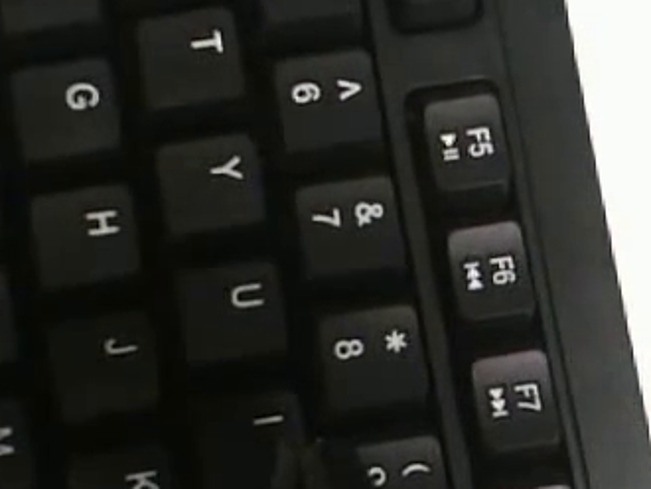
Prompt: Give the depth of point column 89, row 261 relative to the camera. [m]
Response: It's 0.139 m away.

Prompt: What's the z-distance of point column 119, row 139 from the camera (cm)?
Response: Looks like 14.3 cm.

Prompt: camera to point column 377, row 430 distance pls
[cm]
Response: The camera is 13.9 cm from point column 377, row 430.

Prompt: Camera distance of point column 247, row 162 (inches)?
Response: Approximately 5.7 in.

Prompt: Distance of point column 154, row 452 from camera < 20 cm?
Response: yes

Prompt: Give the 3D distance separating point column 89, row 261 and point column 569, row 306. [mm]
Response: Looks like 71 mm.

